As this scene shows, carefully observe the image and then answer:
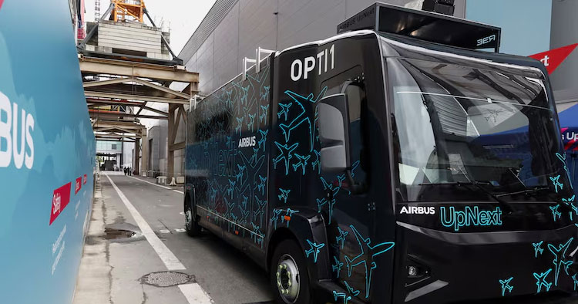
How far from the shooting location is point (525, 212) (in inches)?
123

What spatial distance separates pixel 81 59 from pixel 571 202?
27.4 m

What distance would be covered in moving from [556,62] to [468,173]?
703 centimetres

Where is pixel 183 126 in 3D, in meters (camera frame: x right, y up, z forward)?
(-10.15, 2.49, 37.19)

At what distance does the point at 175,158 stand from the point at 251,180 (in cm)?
3594

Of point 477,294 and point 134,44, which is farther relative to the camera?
point 134,44

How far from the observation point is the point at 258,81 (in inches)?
207

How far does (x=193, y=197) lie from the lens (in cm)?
887

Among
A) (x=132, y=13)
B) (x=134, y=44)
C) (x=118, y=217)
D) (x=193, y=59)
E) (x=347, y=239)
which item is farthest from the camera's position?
(x=132, y=13)

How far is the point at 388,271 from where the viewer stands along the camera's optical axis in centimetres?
287

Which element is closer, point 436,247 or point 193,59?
point 436,247

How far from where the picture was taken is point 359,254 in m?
3.21

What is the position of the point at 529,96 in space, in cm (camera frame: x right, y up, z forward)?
(223, 51, 357)

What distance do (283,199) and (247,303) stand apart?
1.51 metres

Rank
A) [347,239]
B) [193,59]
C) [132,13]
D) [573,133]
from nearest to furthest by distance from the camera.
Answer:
1. [347,239]
2. [573,133]
3. [193,59]
4. [132,13]

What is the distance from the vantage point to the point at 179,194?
22797 millimetres

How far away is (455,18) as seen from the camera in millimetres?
3883

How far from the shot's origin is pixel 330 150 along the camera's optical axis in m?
3.22

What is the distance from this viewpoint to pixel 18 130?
62.5 inches

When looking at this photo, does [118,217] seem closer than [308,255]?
No

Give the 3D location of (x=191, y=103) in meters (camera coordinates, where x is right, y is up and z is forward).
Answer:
(-2.51, 1.26, 9.93)

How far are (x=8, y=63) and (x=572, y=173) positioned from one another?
8733 mm

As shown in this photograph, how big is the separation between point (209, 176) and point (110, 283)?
8.72 ft
